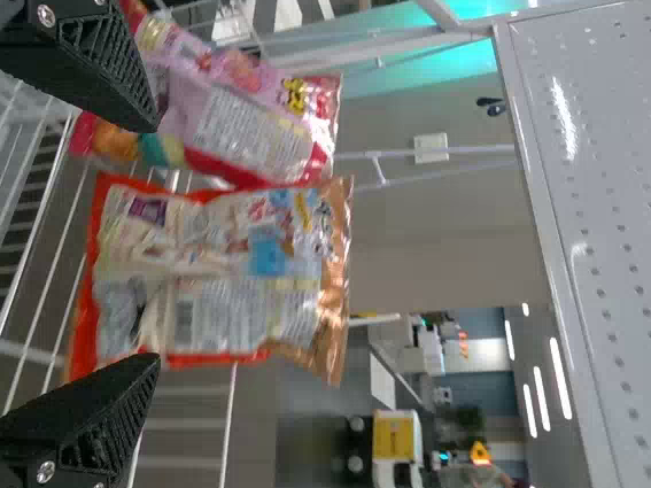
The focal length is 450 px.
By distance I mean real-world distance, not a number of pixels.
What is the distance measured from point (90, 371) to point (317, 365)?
165mm

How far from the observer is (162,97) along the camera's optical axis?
1.252 feet

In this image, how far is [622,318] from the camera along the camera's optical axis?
30.2cm

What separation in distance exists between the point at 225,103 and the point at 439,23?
0.238m

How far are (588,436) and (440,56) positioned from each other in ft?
5.291

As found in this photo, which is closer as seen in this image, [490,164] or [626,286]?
[626,286]

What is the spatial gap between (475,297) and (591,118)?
1.665 m

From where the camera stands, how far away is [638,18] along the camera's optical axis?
1.330 ft

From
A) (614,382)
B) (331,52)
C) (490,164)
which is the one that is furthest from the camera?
(490,164)

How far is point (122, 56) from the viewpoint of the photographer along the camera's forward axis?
0.127m

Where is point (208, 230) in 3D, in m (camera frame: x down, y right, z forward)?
(-0.011, -0.091, 0.355)

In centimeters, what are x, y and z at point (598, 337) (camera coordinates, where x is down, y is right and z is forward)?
(6.3, 18.5, 30.1)

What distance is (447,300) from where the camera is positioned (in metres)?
1.991

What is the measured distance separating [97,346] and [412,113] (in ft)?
5.200

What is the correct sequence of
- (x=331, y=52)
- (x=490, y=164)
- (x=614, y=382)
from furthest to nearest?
(x=490, y=164) > (x=331, y=52) > (x=614, y=382)

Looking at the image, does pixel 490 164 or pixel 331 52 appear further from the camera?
pixel 490 164

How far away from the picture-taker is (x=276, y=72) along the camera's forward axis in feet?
1.396

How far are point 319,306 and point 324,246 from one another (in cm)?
4.6

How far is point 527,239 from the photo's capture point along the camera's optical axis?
4.773ft

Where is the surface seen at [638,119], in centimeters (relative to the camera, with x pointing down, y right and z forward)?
(-10.2, 25.8, 36.2)

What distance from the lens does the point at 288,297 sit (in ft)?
1.078

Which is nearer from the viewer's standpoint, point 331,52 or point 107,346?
point 107,346

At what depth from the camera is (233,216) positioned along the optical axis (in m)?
0.361
